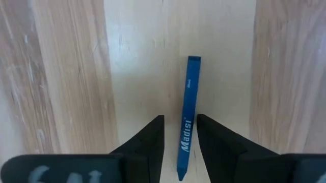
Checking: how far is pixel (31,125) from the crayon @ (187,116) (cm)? 10.7 centimetres
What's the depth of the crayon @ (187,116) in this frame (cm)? 10.4 centimetres
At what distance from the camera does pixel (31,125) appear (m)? 0.113 metres
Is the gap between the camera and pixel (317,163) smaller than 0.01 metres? no
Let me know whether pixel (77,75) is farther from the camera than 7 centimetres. yes
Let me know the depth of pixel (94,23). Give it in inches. 3.8 inches
